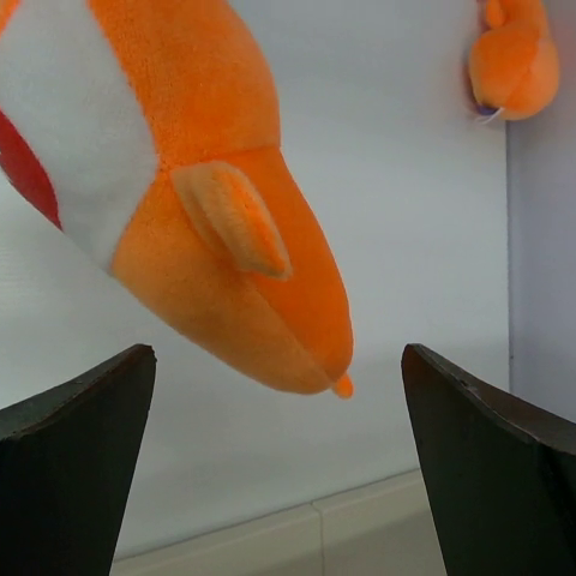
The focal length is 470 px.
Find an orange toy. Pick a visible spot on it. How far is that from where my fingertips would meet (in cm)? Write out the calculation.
Where the fingertips would meet: at (277, 355), depth ≈ 14.9 cm
Orange toy: at (514, 57), depth ≈ 56.8 cm
Ahead = object depth - fingertip depth = 56.8 - 14.9 = 41.9 cm
Right of the fingertips ≈ 27.9 cm
Down from the fingertips ≈ -30.7 cm
Distance = √(ahead² + right² + down²) = √(41.9² + 27.9² + (-30.7)²) = 59.0 cm
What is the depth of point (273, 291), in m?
0.14
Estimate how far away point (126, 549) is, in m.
0.41
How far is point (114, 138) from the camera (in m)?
0.12
